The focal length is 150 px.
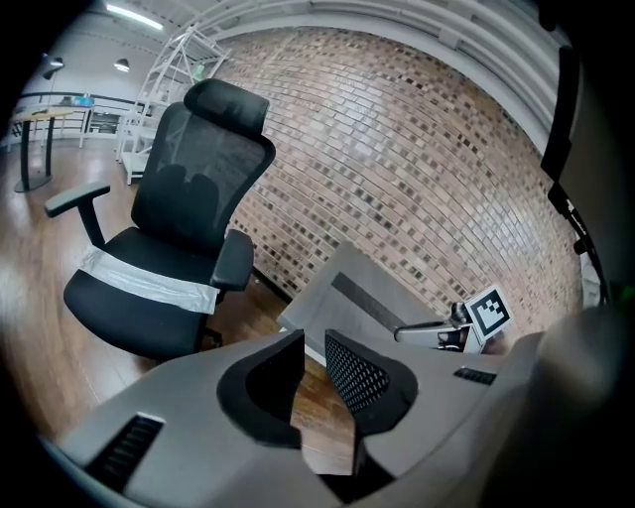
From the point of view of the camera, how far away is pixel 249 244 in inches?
15.41

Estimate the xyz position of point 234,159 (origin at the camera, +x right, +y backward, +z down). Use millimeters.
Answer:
(-284, -429, -316)

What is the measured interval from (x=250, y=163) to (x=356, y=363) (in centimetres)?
58.9

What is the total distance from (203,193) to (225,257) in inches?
12.08

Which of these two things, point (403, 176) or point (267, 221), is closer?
point (403, 176)

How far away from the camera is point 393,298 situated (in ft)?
1.857

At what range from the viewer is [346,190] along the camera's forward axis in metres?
0.841

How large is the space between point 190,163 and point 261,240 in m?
0.729

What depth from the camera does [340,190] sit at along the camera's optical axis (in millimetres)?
851

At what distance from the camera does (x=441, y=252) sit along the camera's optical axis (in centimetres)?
74.8

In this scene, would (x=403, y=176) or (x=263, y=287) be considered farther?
(x=263, y=287)

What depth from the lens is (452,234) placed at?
706 mm

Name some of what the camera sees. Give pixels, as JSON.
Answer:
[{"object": "sheet", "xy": [149, 282]}]

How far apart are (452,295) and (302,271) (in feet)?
3.422

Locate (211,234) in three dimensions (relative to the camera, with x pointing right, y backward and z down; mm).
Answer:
(-395, -493, -61)

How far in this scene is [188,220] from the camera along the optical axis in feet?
1.453

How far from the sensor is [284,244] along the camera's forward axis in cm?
102.4
